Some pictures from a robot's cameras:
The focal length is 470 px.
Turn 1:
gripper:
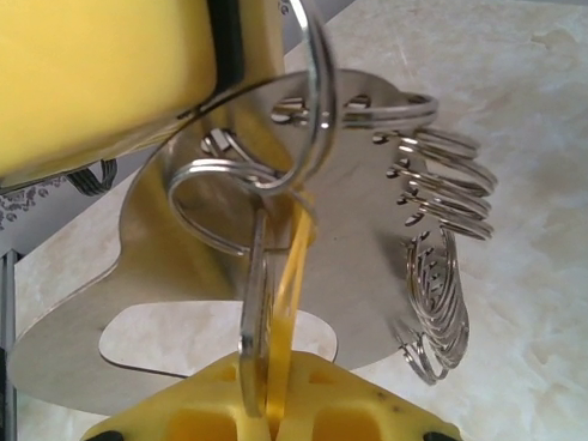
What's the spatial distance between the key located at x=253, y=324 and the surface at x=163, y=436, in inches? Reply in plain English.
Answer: It's about 0.8 in.
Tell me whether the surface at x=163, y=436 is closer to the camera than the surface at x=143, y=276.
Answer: yes
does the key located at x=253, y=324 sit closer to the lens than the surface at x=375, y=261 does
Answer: yes
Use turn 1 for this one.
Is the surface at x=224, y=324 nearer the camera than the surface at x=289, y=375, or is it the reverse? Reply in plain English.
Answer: The nearer one is the surface at x=289, y=375.
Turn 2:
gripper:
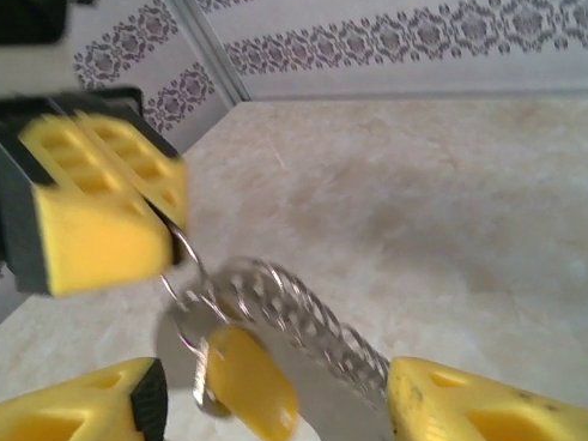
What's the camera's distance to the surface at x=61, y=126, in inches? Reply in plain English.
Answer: Maybe 5.9 in.
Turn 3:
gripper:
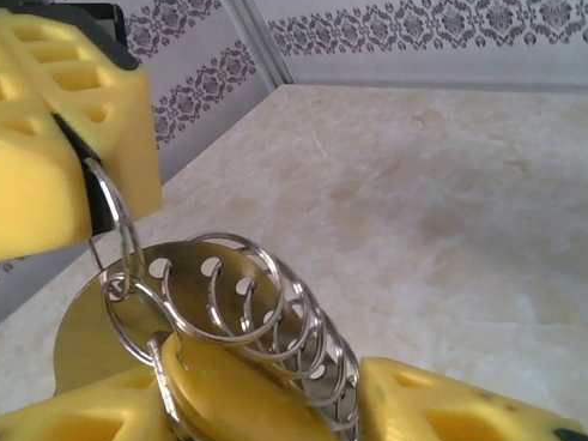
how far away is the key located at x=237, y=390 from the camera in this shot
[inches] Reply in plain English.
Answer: The depth is 3.4 in.
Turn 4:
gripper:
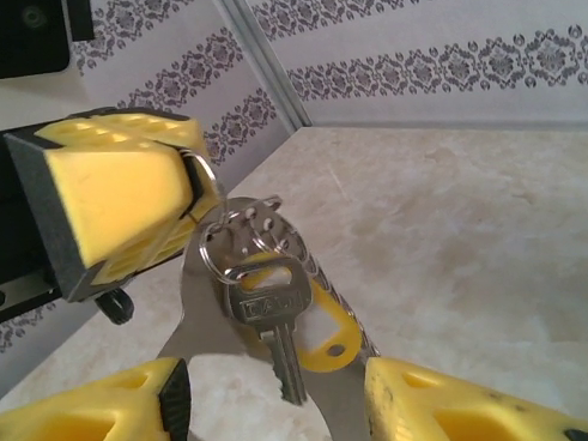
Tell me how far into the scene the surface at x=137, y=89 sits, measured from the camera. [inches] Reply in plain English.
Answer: Around 30.7 in.
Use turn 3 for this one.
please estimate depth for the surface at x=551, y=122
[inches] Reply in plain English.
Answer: 18.5 in.
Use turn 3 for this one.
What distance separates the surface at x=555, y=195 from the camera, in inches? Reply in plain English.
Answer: Close to 15.8 in.
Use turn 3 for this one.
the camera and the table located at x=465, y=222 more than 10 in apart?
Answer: yes
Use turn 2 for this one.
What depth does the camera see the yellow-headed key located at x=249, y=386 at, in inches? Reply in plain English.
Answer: Depth: 5.5 in.
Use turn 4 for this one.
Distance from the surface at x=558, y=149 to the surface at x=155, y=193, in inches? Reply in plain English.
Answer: approx 20.4 in
